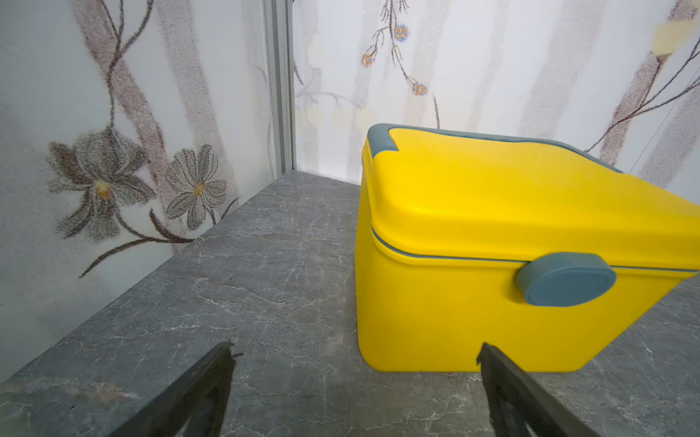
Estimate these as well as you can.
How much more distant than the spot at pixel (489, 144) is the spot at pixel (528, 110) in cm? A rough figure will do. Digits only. 16
